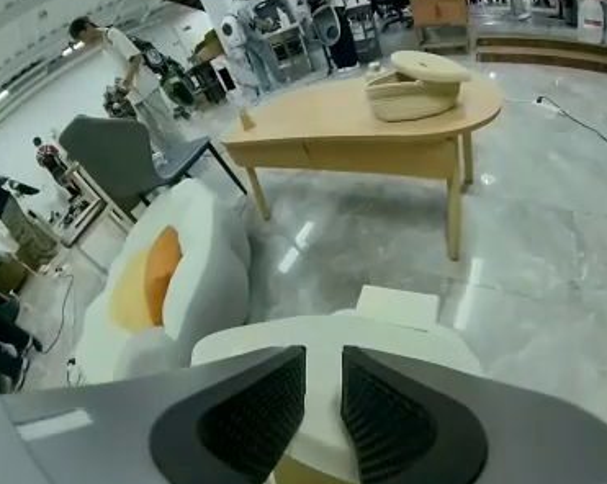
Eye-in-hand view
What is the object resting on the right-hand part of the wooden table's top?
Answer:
A woven basket with a lid
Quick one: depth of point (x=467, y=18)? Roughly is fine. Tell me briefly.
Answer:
1654 millimetres, roughly.
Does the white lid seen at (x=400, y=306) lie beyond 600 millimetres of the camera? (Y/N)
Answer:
N
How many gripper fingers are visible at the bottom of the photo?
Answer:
Two
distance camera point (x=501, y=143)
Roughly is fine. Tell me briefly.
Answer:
947 millimetres or so.
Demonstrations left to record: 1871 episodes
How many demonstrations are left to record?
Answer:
1871 episodes
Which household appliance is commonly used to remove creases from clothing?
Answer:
An iron
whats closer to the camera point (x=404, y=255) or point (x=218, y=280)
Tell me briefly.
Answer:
The closer one is point (x=218, y=280).
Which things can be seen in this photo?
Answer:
The view includes a wooden table, a lidded basket, a dark grey chair, a white padded seat with cushions, a round white surface, people and a robot gripper.
